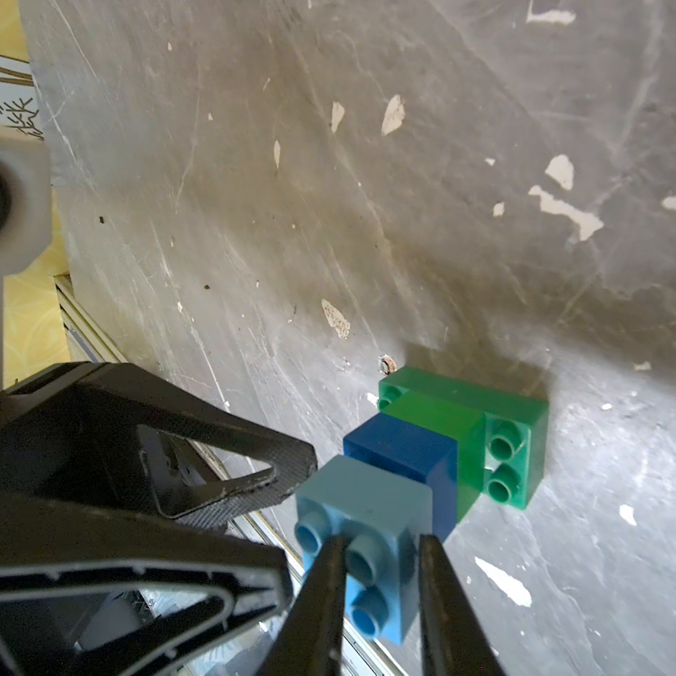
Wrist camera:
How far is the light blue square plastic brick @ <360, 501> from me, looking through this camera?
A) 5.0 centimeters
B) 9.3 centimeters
B) 9.3 centimeters
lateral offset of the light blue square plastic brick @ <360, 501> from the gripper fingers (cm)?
Left by 0.4 centimeters.
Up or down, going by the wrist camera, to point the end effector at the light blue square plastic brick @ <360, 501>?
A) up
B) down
A) up
